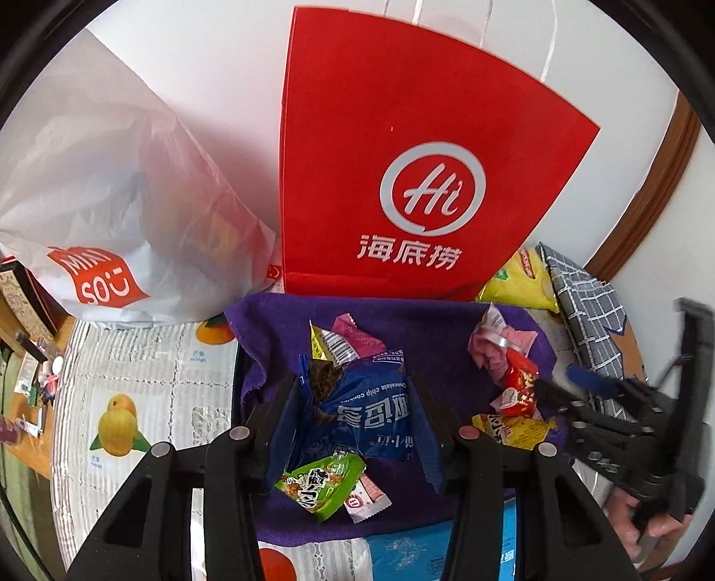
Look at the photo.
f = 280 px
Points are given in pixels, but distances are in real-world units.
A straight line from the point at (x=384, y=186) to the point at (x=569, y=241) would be 48 cm long.
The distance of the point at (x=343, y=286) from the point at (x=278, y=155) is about 16 cm.
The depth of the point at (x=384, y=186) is 18 cm.
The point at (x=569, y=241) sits 41 cm from the camera.
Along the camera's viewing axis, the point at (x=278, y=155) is 26 cm out.
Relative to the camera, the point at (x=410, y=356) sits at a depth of 27 cm.
